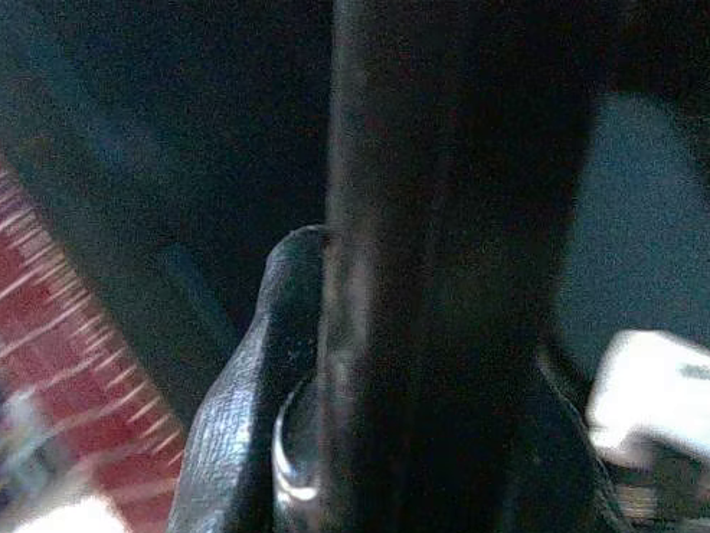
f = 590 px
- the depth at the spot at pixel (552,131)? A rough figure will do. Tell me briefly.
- Depth: 2 inches.
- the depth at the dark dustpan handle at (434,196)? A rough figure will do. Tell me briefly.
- Depth: 2 inches.
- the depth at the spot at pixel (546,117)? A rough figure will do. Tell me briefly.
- Depth: 2 inches.
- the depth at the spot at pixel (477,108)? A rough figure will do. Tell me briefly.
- Depth: 2 inches.
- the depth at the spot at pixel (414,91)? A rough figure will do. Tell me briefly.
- Depth: 2 inches.
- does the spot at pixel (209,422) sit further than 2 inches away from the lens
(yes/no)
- Yes
